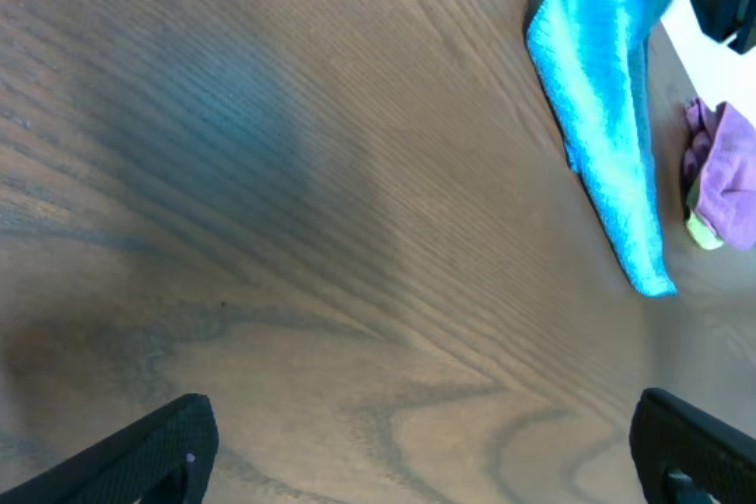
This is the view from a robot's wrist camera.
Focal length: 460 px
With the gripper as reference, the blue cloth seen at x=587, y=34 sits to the right.
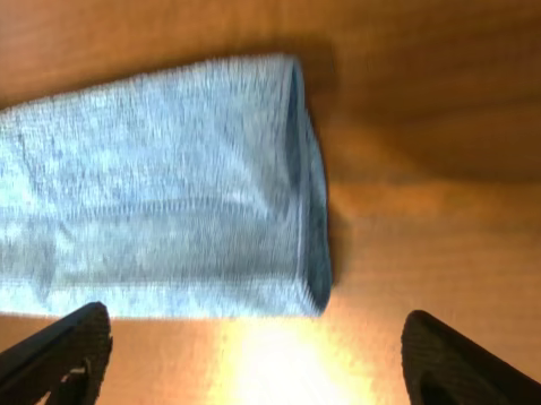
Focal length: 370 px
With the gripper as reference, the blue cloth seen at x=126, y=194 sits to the left.
